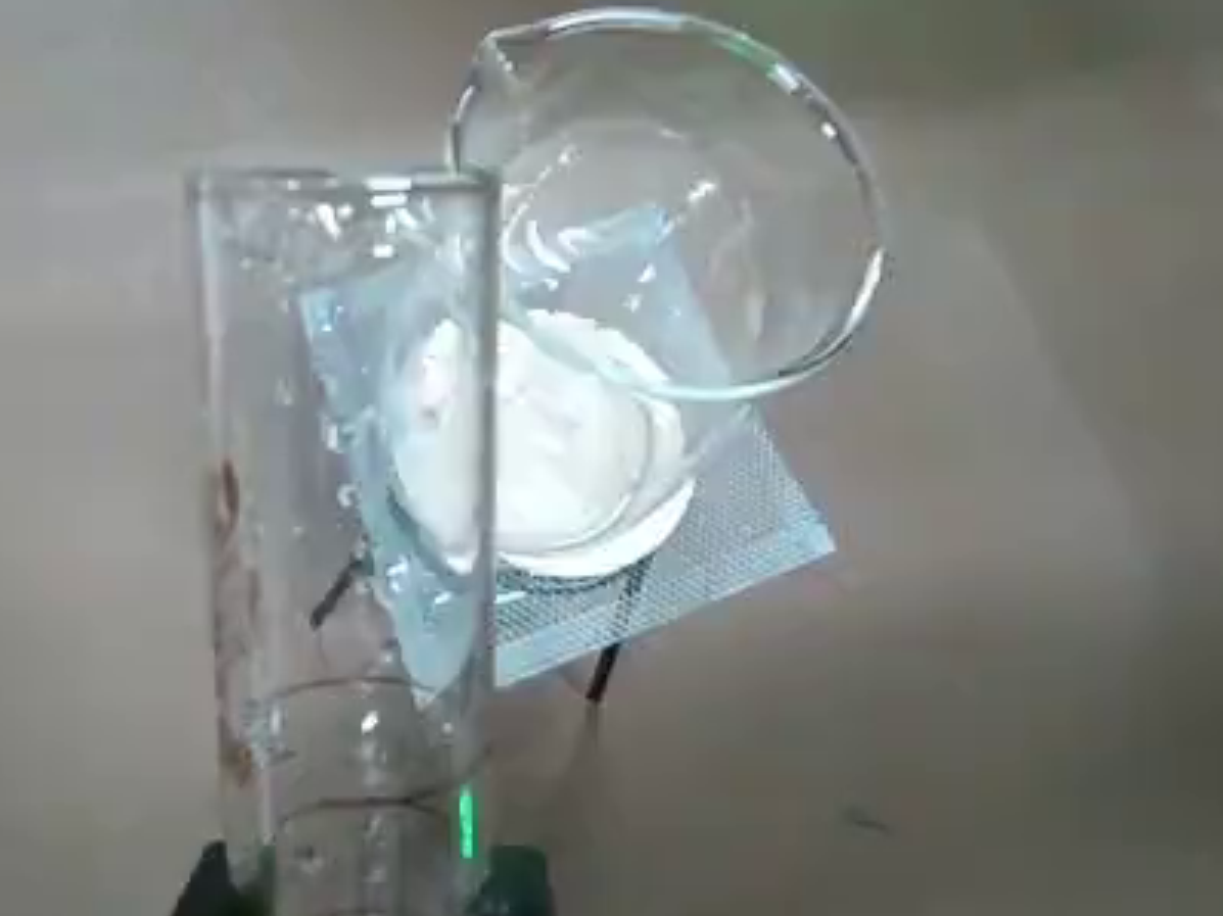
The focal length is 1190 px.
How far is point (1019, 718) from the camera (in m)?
0.483
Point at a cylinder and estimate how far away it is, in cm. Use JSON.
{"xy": [344, 286], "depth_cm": 11.4}
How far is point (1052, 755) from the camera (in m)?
0.480
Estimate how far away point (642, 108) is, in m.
0.277
